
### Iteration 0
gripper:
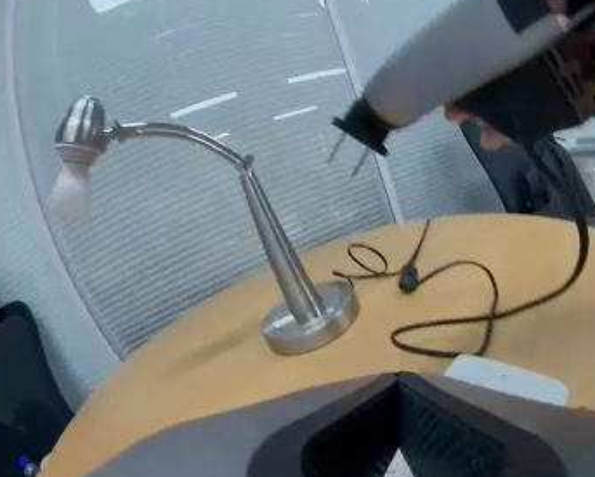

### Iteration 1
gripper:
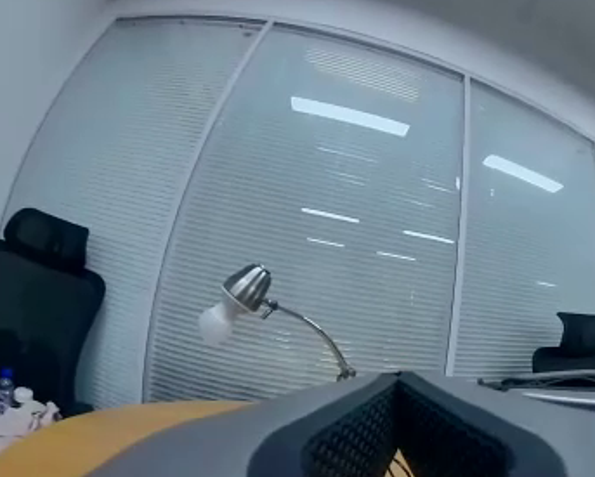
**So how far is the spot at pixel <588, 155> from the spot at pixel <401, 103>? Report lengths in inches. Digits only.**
52.7

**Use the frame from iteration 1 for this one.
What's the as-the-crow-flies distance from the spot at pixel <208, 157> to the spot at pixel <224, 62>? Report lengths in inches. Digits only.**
20.6

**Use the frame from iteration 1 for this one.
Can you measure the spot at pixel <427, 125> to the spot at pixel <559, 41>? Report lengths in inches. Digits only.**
78.3

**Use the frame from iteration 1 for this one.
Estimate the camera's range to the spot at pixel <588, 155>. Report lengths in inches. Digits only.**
36.8

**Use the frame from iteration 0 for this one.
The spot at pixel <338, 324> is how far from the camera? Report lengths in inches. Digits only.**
13.2

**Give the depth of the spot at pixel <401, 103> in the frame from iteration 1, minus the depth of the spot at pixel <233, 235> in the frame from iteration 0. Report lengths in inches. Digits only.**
8.6

